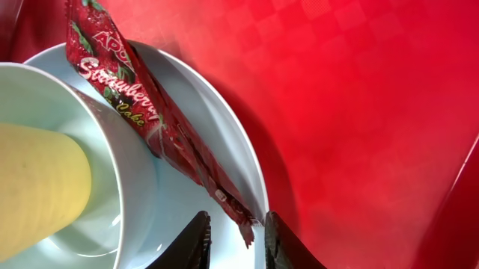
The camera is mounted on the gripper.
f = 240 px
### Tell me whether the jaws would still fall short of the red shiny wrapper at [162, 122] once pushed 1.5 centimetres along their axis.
yes

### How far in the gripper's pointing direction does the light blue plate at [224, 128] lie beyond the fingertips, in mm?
38

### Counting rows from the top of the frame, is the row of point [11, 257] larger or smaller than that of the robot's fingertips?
larger

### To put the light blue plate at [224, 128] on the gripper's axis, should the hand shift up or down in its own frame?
up

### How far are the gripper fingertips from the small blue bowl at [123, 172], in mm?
47

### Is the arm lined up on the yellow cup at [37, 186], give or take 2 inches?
no

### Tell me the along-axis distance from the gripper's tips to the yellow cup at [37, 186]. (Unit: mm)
12

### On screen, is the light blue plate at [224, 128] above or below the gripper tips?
above

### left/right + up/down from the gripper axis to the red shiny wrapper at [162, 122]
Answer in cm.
3.4 left, then 3.1 up

